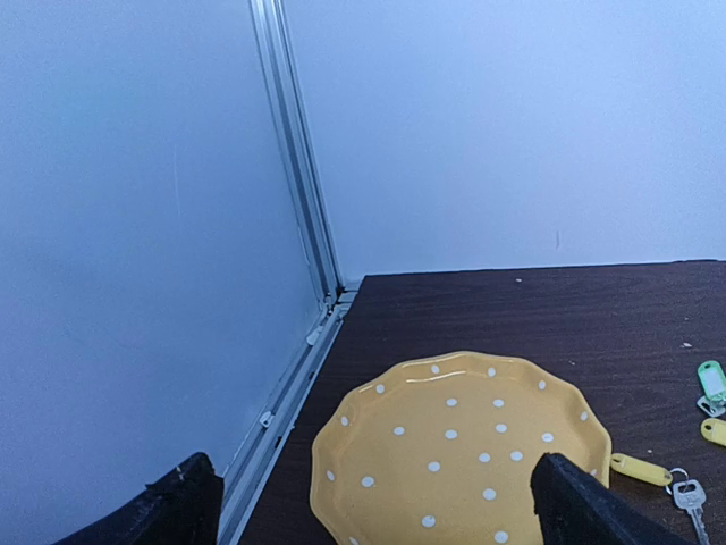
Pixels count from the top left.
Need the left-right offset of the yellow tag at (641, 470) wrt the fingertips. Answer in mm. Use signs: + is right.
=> +170
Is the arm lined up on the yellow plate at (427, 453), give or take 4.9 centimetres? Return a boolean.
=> false
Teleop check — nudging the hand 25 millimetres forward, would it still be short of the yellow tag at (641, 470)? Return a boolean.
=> true
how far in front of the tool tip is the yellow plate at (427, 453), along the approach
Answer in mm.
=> 106
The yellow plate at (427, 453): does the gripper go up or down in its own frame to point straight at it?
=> down
